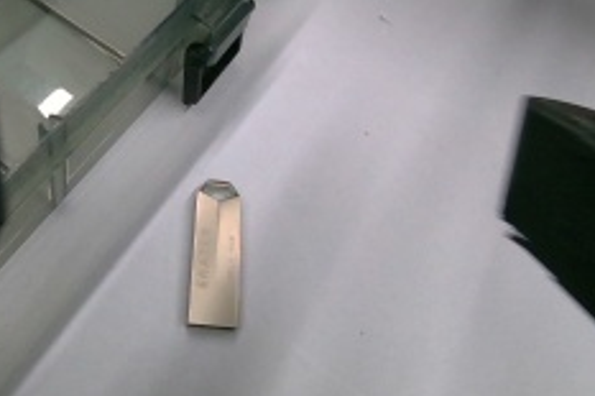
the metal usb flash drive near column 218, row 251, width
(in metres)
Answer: 0.012
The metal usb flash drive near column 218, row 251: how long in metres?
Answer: 0.037
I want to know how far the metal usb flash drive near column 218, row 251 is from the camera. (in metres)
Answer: 0.144
